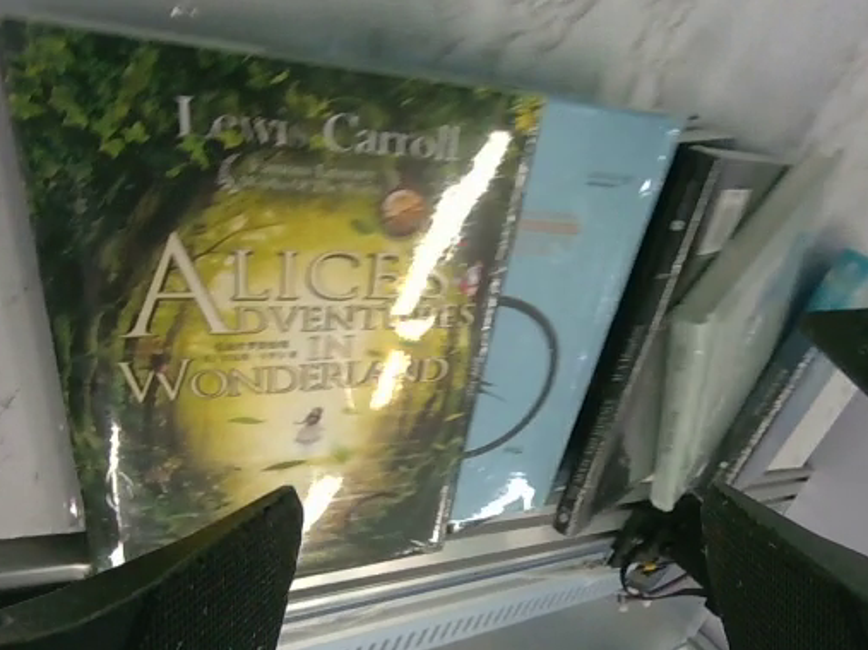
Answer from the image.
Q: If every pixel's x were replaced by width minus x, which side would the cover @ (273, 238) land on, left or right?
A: Right.
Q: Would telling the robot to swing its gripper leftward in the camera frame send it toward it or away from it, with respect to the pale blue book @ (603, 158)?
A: Away from it.
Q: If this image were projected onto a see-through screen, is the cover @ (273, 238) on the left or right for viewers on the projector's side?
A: Left.
